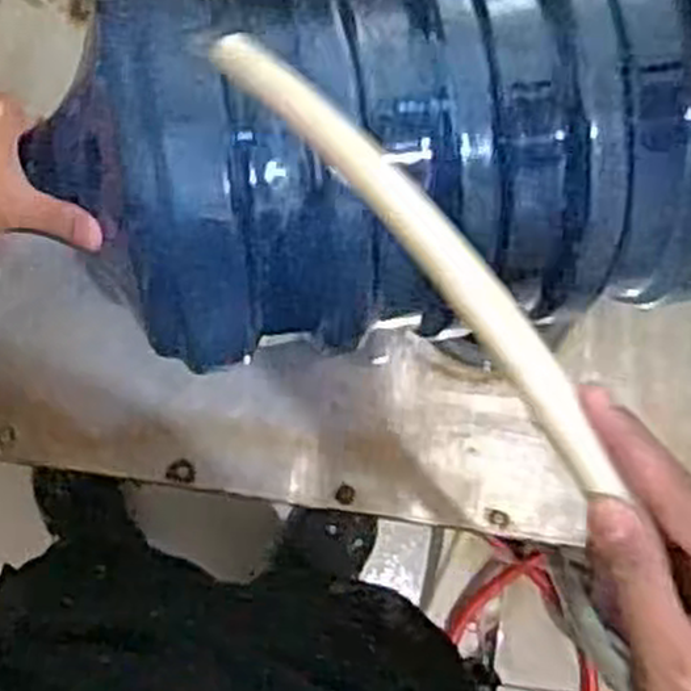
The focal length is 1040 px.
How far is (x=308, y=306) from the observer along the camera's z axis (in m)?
0.598

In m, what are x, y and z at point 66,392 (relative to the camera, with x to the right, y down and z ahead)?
(-0.204, 0.034, 0.745)

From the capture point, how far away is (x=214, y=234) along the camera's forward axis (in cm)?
54.2

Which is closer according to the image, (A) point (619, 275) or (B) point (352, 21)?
(B) point (352, 21)

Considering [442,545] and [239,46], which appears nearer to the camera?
[239,46]

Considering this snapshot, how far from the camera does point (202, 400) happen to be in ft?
2.497

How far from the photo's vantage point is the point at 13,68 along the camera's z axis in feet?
2.566

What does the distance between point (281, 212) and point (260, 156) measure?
3.1 cm

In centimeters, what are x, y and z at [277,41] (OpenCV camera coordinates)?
(-3.6, -15.8, 53.7)

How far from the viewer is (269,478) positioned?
0.764 meters

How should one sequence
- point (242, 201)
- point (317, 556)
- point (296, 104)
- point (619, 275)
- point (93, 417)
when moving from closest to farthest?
1. point (296, 104)
2. point (242, 201)
3. point (619, 275)
4. point (93, 417)
5. point (317, 556)

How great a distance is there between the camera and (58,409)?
2.442 feet

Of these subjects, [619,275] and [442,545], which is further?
[442,545]

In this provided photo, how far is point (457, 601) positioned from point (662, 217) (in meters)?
0.954

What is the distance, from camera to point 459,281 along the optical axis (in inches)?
16.60

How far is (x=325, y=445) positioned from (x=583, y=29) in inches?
14.28

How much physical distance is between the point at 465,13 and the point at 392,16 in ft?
0.124

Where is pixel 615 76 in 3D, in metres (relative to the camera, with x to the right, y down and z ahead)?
(0.136, -0.138, 0.554)

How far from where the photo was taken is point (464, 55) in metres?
0.547

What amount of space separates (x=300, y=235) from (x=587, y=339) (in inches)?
12.91

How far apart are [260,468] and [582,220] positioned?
30.1 centimetres

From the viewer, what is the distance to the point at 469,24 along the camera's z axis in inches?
21.49

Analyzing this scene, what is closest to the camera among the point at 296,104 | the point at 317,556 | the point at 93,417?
the point at 296,104
